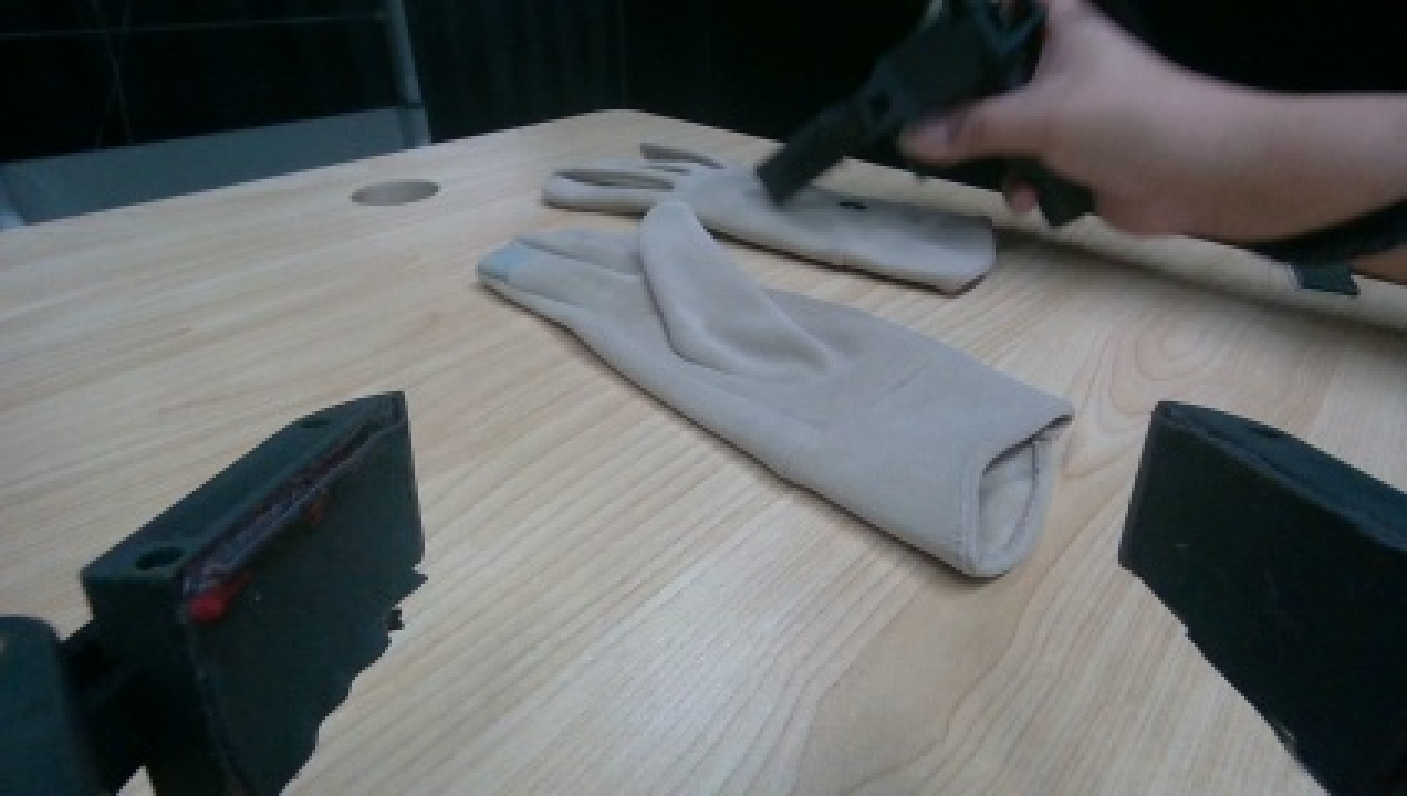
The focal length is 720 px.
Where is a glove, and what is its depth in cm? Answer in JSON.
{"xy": [900, 240], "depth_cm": 33.7}
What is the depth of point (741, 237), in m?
0.352
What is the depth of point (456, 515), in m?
0.193
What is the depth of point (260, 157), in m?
0.888
